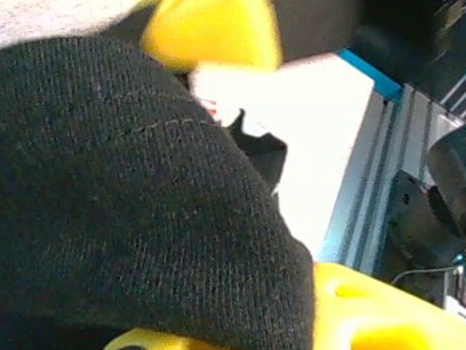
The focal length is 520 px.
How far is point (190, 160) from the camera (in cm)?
7.4
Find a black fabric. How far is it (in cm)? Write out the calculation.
Location: (56, 182)
Edge pixels: (75, 323), (125, 44)
Span in the image = √((125 - 75)² + (323 - 44)²) = 283 px
Real span ≈ 4.2 cm
Depth = focal length × real span / span in the image = 520 × 4.2 / 283 = 7.7 cm
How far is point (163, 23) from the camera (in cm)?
14.9
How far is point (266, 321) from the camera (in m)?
0.068
